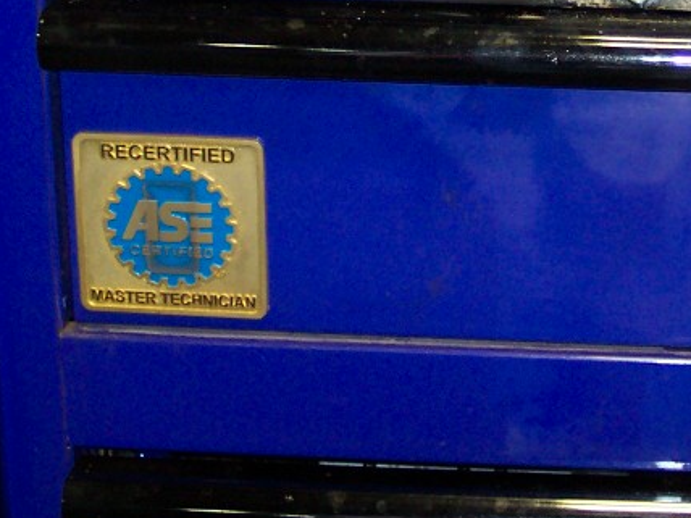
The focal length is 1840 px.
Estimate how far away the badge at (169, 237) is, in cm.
59.3
